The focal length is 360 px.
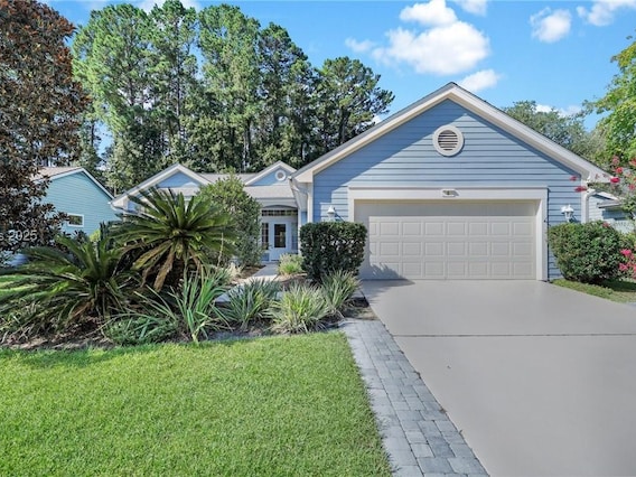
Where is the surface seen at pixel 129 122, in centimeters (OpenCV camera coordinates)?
(-1417, -869, 2629)

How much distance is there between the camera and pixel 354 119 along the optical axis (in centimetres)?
2926

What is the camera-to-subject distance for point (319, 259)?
8590 mm

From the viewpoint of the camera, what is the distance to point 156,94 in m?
28.4

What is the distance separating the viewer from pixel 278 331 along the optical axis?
524 cm

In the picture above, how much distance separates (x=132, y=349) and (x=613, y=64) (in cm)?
2386

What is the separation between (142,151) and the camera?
26.6m

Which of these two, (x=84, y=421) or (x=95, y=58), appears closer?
(x=84, y=421)

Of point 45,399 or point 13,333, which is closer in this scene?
point 45,399

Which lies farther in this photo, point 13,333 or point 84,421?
point 13,333

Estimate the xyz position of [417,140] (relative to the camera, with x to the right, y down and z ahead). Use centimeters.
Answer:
(274, -272, 995)

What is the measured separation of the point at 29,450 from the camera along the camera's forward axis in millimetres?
2361

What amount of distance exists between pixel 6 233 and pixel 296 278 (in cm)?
632

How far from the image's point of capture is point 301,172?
9.83 m

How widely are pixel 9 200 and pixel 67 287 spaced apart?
7.93 feet

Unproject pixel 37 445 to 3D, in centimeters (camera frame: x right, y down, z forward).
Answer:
(-195, 143, 242)

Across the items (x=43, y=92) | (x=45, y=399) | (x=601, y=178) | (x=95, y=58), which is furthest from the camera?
(x=95, y=58)

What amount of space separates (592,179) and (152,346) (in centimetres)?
1113

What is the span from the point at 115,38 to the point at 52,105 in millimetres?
26646

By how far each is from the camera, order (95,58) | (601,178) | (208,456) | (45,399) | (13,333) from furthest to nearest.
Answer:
1. (95,58)
2. (601,178)
3. (13,333)
4. (45,399)
5. (208,456)

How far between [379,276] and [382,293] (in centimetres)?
205

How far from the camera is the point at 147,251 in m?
5.61

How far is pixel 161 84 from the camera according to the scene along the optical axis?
27961mm
